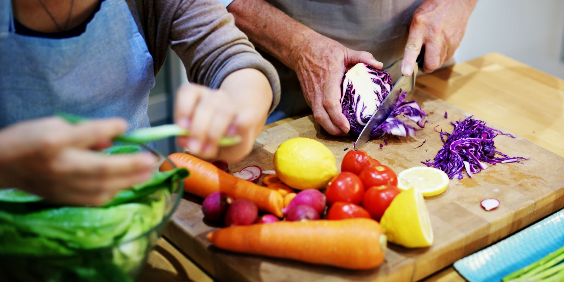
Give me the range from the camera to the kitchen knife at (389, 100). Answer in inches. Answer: roughly 46.4 inches
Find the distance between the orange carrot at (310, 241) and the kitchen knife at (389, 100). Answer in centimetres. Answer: roughly 41.4 centimetres
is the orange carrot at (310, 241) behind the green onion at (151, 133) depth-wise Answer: yes
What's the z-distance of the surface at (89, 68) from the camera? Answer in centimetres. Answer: roughly 92.6 centimetres
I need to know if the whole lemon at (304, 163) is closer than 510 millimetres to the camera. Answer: no
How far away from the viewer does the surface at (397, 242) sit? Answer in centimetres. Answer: roughly 86.6 centimetres
